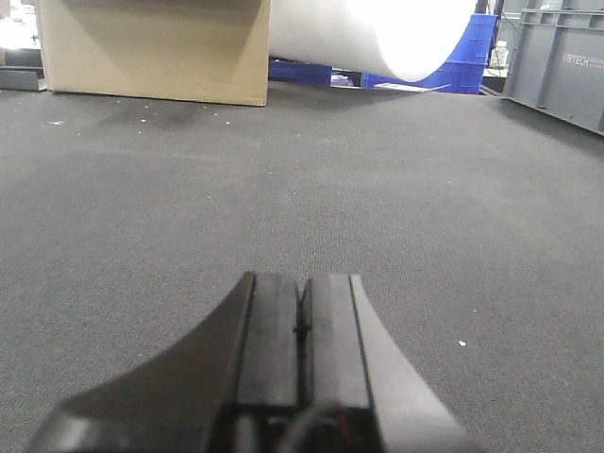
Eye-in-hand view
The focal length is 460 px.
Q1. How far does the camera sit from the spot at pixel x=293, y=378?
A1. 78 millimeters.

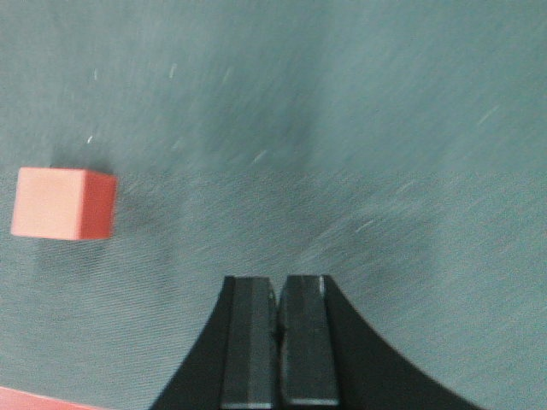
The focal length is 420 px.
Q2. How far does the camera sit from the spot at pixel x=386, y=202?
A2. 229 millimeters.

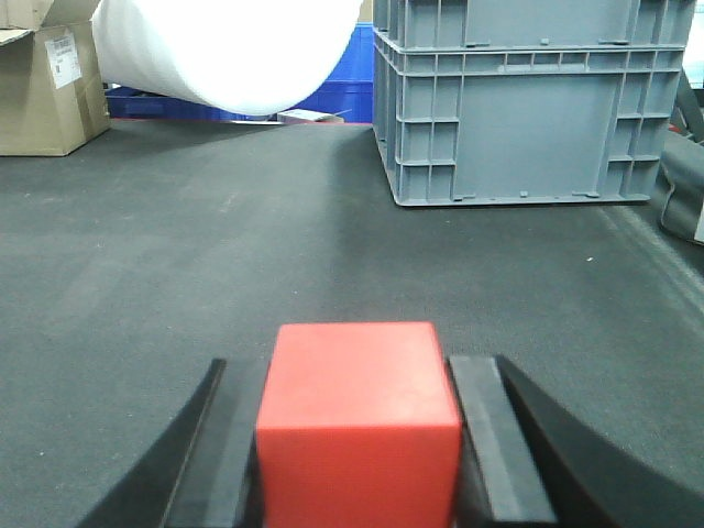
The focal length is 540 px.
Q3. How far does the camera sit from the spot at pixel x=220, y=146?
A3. 1204 millimeters.

